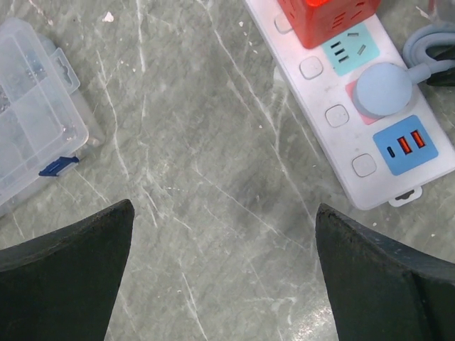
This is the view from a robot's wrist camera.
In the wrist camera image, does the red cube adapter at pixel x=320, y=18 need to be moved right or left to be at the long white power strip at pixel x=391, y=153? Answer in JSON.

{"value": "right"}

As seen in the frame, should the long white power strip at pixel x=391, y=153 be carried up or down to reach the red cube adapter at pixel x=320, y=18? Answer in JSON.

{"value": "up"}

